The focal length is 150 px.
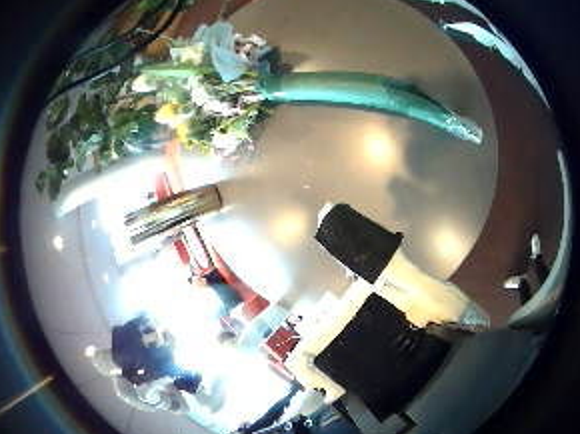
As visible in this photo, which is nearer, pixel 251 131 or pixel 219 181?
pixel 251 131

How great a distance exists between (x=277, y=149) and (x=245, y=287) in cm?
125.5

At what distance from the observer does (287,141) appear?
0.232 m

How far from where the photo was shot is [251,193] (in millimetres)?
338

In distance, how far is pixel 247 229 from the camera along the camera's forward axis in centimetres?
40.3

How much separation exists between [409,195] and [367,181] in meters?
0.056

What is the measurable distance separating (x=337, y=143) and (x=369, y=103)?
0.070m

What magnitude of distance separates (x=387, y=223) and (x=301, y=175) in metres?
0.148

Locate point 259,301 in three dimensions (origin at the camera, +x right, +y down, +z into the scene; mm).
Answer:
(-346, 924, 1529)

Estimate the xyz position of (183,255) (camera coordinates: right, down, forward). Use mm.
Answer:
(-2500, 883, 3048)

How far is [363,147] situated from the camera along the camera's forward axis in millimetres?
166

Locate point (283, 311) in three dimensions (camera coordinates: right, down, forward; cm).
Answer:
(-3.1, 38.5, 56.2)

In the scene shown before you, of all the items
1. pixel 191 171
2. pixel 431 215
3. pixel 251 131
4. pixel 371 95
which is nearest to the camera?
pixel 371 95

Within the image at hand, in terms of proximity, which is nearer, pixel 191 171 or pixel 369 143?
pixel 369 143

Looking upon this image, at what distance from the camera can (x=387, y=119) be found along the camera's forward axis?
135 mm

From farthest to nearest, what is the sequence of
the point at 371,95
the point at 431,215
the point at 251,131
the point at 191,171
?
the point at 191,171 > the point at 251,131 > the point at 431,215 > the point at 371,95

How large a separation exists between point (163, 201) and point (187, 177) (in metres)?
0.309

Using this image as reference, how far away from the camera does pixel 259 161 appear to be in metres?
0.286

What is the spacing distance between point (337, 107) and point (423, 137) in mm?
112

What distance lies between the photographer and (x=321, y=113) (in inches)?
7.11

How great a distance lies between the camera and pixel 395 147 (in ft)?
0.468

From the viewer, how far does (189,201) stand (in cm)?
37.0

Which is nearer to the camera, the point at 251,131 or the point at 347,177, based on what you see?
the point at 347,177
